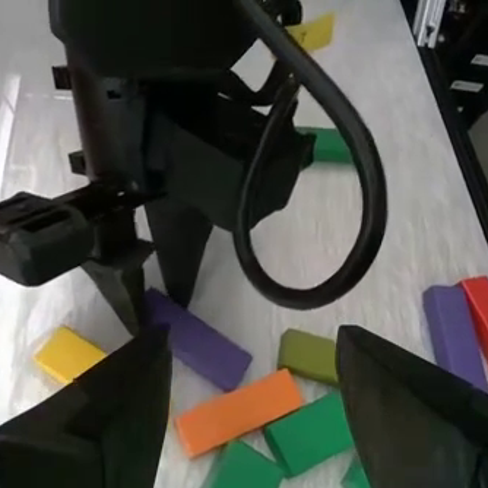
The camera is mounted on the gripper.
Q1. Actual length of the orange bar at x=231, y=415, please. Answer in mm.
A1. 74

Q2. Distance of the small green cube at x=306, y=349 from the lens in mm?
A2. 288

Q3. How wide do my fingers need to spread to hold the orange bar at x=231, y=415 in mm?
A3. 22

Q4. need distance the orange bar at x=231, y=415 to the green block at x=244, y=477
Answer in mm.
A4. 35

